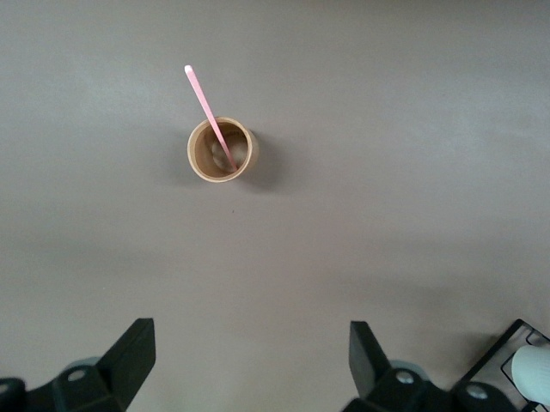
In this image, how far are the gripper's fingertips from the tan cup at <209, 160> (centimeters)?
Close to 36.8 centimeters.
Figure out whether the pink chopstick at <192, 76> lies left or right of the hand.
Going by the photo, left.
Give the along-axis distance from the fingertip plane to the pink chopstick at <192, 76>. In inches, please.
Around 7.8 inches forward.
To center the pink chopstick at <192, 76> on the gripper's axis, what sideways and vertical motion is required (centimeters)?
Go 7.4 centimeters left and 17.2 centimeters up.
